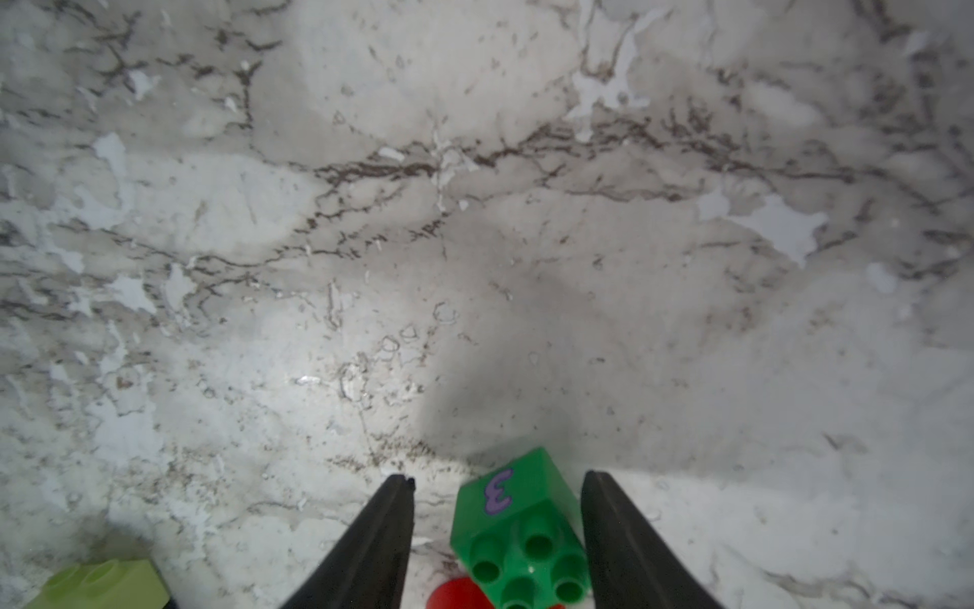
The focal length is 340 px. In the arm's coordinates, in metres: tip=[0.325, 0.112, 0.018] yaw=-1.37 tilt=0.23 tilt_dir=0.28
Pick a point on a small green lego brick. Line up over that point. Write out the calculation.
Small green lego brick: at (518, 521)
Going straight down, the gripper lands at: (491, 497)
Offset right in the picture ≈ 0.007 m
Offset up in the picture ≈ 0.003 m
Picture right, in the arm's axes = (cos(yaw), sin(yaw)) = (cos(-1.37), sin(-1.37)) = (0.199, -0.980)
Picture up, in the arm's axes = (-sin(yaw), cos(yaw)) = (0.980, 0.199)
Move = offset right × picture right + offset up × picture up = 0.007 × (0.199, -0.980) + 0.003 × (0.980, 0.199) = (0.004, -0.006) m
Goal = tip + move = (0.325, 0.112) + (0.004, -0.006) = (0.329, 0.106) m
Length of the move = √(0.004² + (-0.006)²) = 0.007 m
Already lined up (within 0.02 m)? 0.007 < 0.02, so yes
